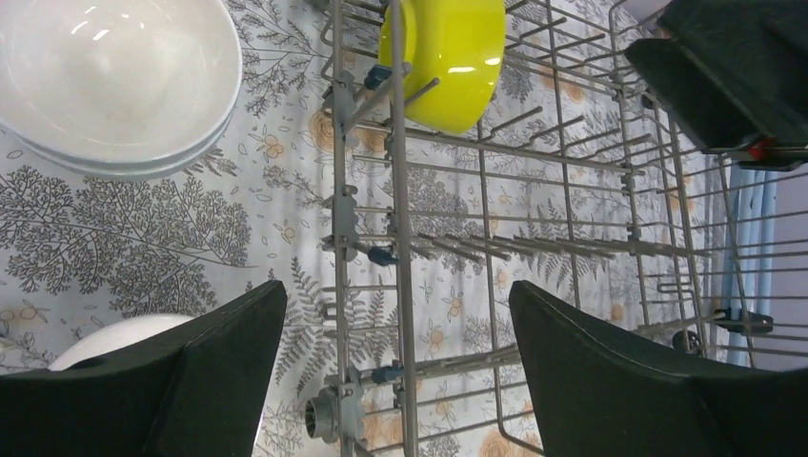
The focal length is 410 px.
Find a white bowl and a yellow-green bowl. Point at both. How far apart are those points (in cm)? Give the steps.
White bowl: pixel (122, 67), depth ≈ 21.9 cm
Yellow-green bowl: pixel (453, 28), depth ≈ 23.9 cm
Offset across the image ≈ 18.4 cm
Depth offset = 23.9 − 21.9 = 2.0 cm
Straight-line distance = √(offset across the image² + depth offset²) = √(18.4² + 2.0²) = 18.5 cm
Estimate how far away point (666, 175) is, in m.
0.566
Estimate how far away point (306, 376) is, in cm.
30.4
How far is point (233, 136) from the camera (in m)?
0.300
